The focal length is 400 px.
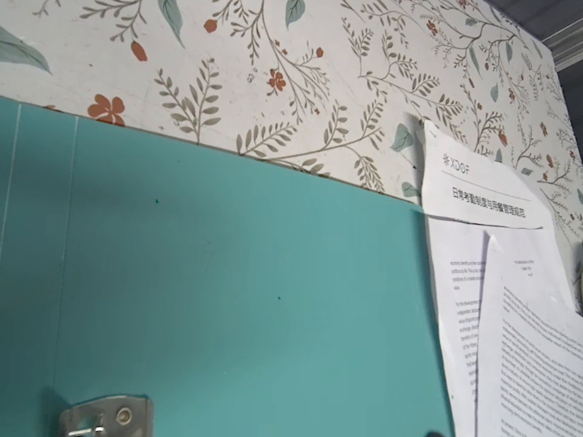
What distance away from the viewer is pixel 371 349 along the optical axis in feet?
0.766

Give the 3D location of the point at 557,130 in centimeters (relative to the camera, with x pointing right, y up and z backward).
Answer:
(32.6, 10.2, -53.3)

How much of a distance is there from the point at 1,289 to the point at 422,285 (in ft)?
0.794

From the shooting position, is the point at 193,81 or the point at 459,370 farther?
the point at 459,370

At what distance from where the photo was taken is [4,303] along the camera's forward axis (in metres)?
0.128

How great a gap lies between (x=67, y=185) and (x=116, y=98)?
0.153 feet

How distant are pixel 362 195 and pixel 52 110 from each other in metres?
0.179

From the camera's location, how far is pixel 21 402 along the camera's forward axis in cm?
12.4

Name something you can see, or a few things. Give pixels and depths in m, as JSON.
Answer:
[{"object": "files", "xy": [547, 378], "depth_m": 0.355}]

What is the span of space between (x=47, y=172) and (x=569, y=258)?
1.631 ft

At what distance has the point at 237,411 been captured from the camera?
171mm

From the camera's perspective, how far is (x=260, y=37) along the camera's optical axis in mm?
244

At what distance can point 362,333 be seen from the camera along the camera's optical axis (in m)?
0.231

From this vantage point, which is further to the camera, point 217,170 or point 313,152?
point 313,152

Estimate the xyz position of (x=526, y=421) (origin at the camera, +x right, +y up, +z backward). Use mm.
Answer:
(176, -145, -318)

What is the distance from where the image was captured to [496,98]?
442 mm

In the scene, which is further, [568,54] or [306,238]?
[568,54]

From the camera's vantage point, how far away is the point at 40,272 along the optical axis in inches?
5.40
